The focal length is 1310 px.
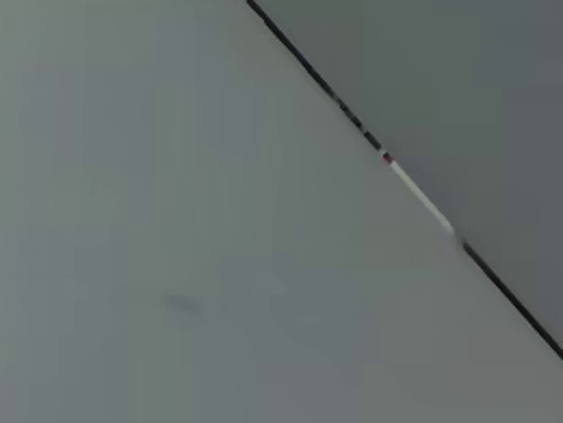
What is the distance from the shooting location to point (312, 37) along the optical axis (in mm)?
824

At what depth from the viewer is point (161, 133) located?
81.8 centimetres

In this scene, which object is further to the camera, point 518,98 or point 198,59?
point 198,59

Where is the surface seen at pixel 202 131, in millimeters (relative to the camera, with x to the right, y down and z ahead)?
(-50, -51, 824)

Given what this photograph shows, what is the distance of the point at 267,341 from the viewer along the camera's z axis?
2.597 ft

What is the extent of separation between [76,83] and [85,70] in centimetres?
1.1

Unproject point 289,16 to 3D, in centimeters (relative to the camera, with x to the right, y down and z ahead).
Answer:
(0.5, -12.3, 82.9)

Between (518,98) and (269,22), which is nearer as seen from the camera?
(518,98)

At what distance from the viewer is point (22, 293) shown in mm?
770

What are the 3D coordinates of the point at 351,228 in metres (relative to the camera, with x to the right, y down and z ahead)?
(0.044, 0.011, 0.825)

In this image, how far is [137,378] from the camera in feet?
2.52

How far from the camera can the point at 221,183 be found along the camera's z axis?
2.679 feet

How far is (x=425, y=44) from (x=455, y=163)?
80 mm

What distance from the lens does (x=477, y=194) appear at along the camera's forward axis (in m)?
0.80

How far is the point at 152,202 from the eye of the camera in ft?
2.64

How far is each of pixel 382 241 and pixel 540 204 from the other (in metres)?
0.11

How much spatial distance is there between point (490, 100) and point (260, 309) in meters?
0.18

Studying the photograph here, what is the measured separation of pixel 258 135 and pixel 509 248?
0.552 feet

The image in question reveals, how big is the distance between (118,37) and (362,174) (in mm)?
179

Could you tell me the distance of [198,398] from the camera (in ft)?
2.54
